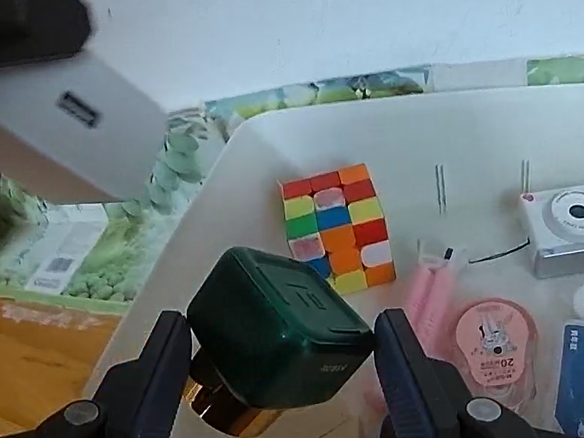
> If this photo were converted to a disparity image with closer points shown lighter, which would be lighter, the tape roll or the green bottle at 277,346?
the green bottle
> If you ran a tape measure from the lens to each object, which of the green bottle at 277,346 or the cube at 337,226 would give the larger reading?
the cube
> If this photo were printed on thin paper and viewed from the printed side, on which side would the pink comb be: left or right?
right
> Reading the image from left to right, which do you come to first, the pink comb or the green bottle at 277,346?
the green bottle
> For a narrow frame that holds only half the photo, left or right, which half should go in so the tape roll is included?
right
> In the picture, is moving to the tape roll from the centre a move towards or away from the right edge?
towards
